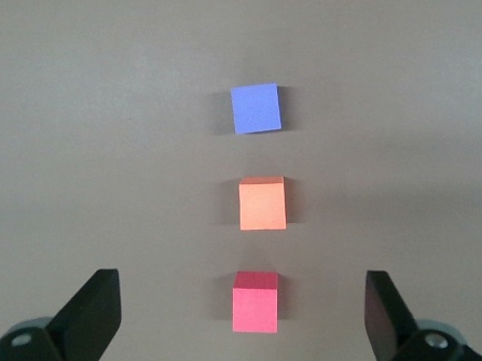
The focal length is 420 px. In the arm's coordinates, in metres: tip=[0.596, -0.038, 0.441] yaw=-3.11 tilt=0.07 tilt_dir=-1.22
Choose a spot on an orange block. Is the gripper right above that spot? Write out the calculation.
Orange block: pixel (261, 194)
Where the gripper would land: (268, 172)
Offset right in the picture ≈ -0.009 m
Offset up in the picture ≈ -0.023 m
Picture right, in the arm's axes = (cos(yaw), sin(yaw)) = (cos(-3.11), sin(-3.11)) = (-1.000, -0.032)
Picture up, in the arm's axes = (-sin(yaw), cos(yaw)) = (0.032, -1.000)
Move = offset right × picture right + offset up × picture up = -0.009 × (-1.000, -0.032) + (-0.023) × (0.032, -1.000) = (0.008, 0.023) m
Goal = tip + move = (0.596, -0.038) + (0.008, 0.023) = (0.604, -0.015) m
Distance to move = √(0.008² + 0.023²) = 0.024 m
Lined up (within 0.02 m)? 0.024 ≥ 0.02, so no
